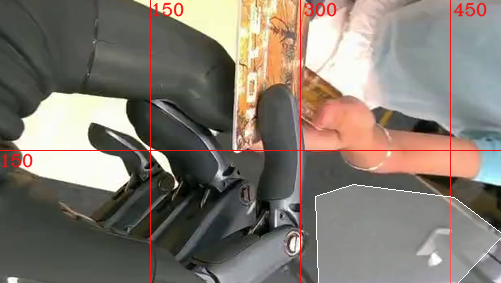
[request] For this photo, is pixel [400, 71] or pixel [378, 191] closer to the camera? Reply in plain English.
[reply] Pixel [400, 71] is closest.
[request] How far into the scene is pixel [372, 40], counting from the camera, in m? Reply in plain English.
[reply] Pixel [372, 40] sits about 0.783m away.
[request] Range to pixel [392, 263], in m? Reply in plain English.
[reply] The camera is 2.880m from pixel [392, 263].
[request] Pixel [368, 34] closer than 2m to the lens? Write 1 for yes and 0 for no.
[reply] 1
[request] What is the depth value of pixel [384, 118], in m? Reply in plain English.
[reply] It's about 1.882m away.
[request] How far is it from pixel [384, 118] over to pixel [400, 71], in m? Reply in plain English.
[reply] About 1.225m.
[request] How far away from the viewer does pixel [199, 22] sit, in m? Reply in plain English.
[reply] Depth: 0.455m.
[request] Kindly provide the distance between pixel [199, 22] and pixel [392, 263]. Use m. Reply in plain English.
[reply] It's about 2.992m.
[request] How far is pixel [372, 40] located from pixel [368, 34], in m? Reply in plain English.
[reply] The distance is about 0.017m.
